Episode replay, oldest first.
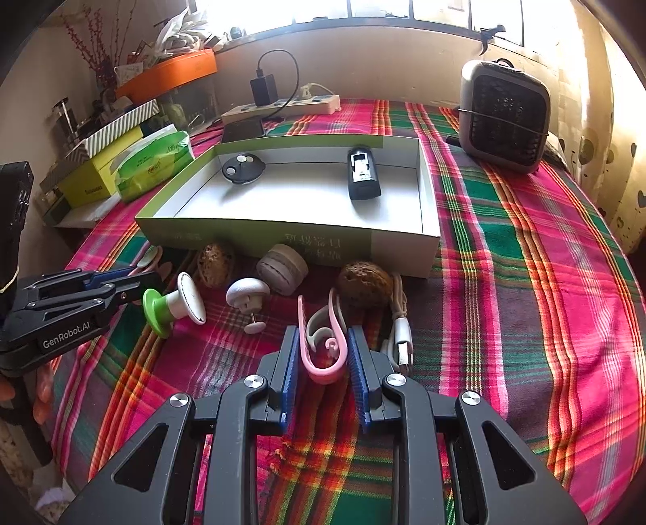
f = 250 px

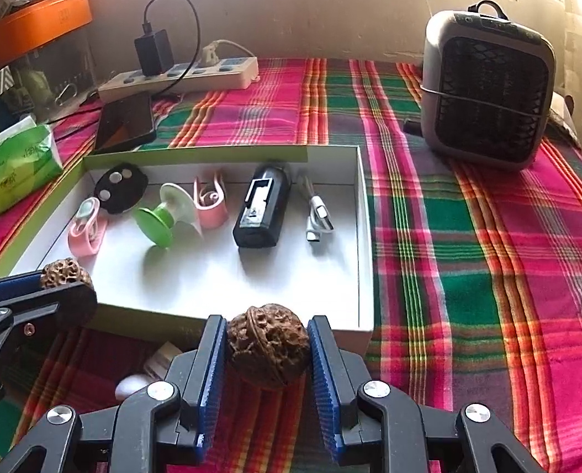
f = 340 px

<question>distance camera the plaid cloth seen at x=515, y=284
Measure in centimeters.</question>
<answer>roughly 18.5 centimeters</answer>
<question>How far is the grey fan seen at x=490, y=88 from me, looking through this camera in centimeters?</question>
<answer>roughly 22.1 centimeters</answer>
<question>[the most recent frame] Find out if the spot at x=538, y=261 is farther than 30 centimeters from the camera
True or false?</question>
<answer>false</answer>
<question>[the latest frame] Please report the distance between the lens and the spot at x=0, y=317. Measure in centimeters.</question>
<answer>roughly 8.2 centimeters</answer>
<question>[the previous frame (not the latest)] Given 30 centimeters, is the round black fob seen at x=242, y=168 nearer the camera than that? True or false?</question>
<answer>true</answer>
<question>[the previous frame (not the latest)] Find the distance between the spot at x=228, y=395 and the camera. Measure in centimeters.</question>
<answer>roughly 7.0 centimeters</answer>
